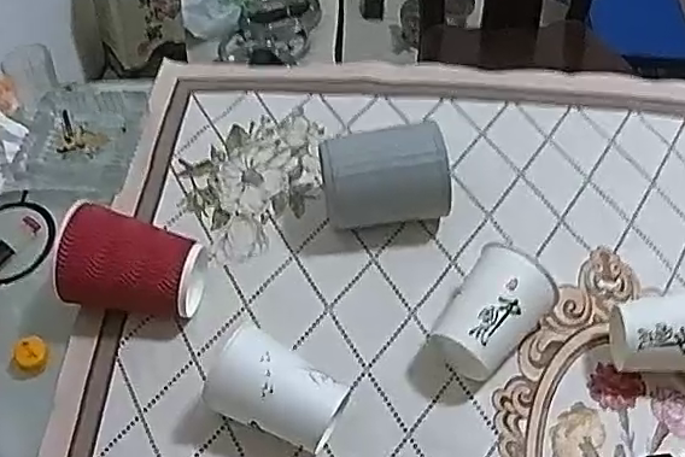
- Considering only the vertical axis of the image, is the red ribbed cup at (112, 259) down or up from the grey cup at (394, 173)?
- Down
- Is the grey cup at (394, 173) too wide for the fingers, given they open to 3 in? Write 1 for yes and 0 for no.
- 1
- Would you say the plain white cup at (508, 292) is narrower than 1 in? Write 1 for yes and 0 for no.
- 0
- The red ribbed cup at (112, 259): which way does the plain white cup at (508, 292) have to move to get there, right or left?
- Left
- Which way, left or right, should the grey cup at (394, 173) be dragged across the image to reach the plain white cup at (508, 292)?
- Right
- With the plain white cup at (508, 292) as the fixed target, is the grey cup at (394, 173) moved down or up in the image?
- Down
